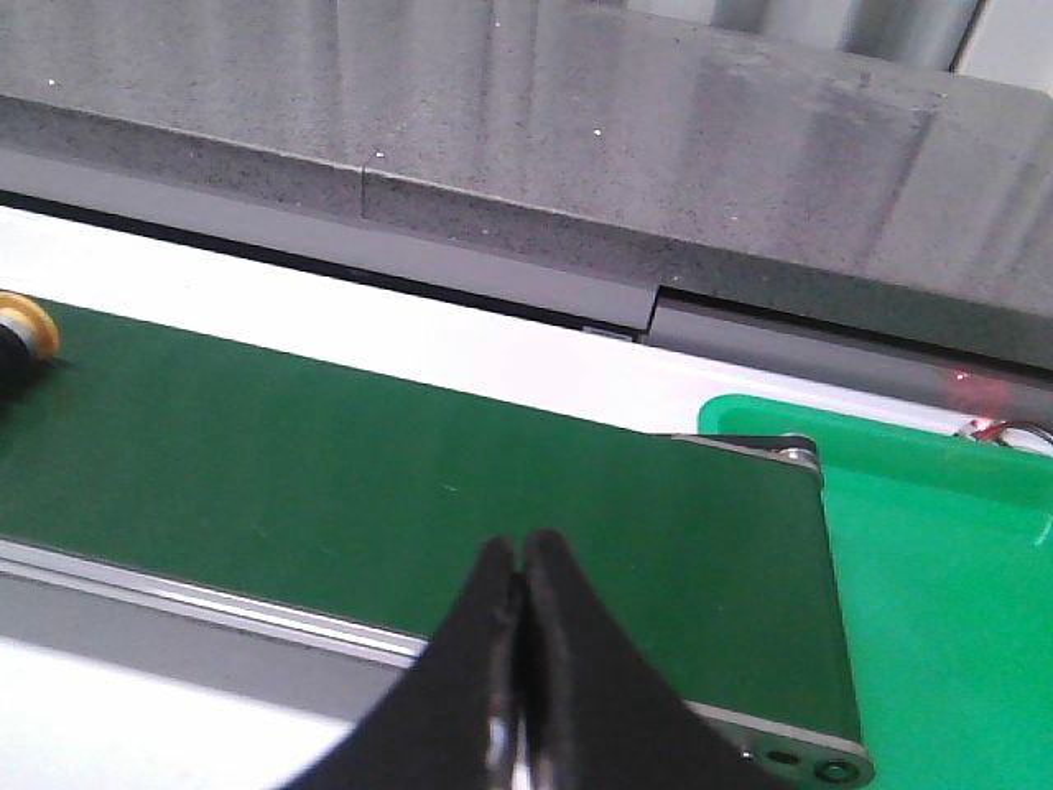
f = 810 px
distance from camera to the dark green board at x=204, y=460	36.2 cm
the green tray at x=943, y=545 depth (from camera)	48.2 cm
